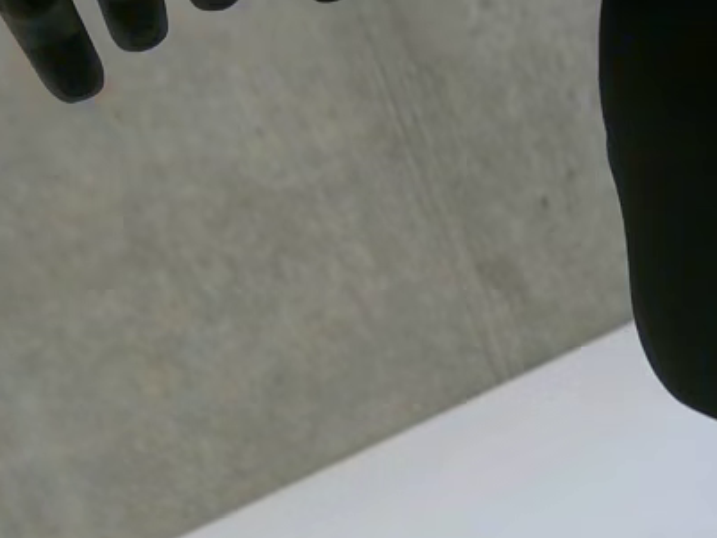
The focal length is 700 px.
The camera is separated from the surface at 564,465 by 54 cm.
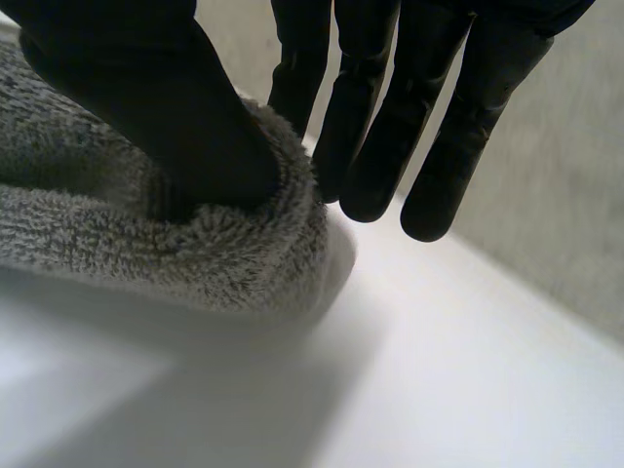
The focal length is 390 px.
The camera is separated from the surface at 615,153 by 48 cm.
